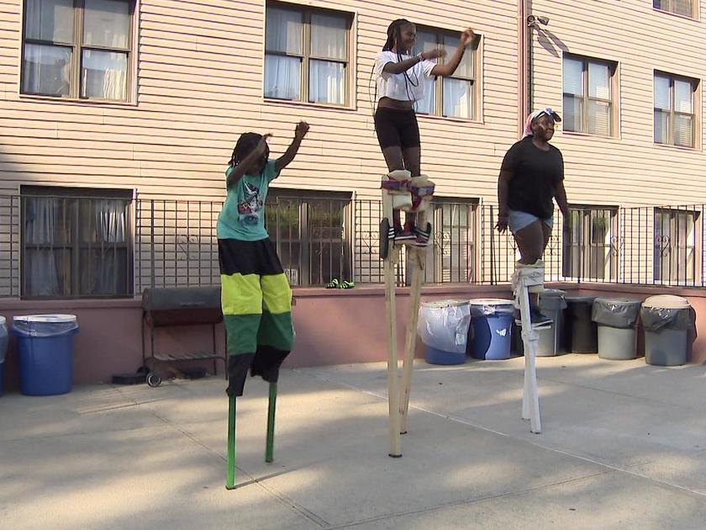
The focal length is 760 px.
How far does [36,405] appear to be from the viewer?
700cm

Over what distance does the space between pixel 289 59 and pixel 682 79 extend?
339 inches

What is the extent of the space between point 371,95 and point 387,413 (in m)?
5.36

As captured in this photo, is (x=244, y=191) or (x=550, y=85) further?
(x=550, y=85)

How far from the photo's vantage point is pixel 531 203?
18.7 ft

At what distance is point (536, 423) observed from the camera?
5.61m

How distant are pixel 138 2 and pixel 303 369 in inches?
216

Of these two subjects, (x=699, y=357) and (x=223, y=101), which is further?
(x=223, y=101)

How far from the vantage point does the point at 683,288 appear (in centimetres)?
963

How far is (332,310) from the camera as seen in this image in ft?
30.3

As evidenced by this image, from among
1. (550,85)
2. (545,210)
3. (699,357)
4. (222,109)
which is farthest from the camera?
(550,85)

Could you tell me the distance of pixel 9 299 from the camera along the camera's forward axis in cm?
887

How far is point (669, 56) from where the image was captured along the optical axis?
48.8ft

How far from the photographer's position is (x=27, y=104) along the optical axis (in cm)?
979

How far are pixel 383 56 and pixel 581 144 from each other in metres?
9.62

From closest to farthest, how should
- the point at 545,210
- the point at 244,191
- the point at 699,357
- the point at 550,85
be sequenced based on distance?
the point at 244,191
the point at 545,210
the point at 699,357
the point at 550,85

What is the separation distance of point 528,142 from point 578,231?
863cm

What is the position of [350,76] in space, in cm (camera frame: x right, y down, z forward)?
(-3, -290, 1174)

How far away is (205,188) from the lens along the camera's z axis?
35.1ft

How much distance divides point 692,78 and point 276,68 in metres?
9.11

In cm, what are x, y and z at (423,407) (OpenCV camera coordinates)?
(62, 125, 666)

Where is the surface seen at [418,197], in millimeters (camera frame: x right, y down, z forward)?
(432, -448, 5014)
